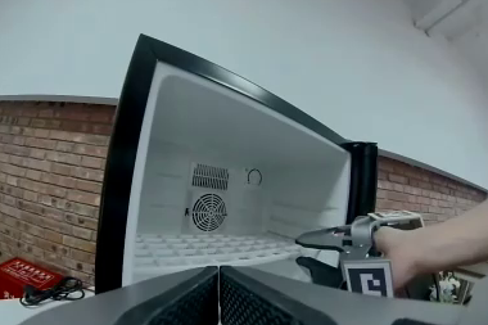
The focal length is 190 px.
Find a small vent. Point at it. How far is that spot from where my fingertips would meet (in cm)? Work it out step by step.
Where the fingertips would meet: at (230, 263), depth ≈ 11.0 cm
Small vent: at (206, 176), depth ≈ 41.1 cm
Ahead = object depth - fingertip depth = 41.1 - 11.0 = 30.1 cm
Right of the fingertips ≈ -3.2 cm
Down from the fingertips ≈ -4.9 cm
Straight-line distance = √(ahead² + right² + down²) = √(30.1² + (-3.2)² + (-4.9)²) = 30.7 cm
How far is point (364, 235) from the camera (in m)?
0.21
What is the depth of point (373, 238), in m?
0.20
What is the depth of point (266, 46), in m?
0.82
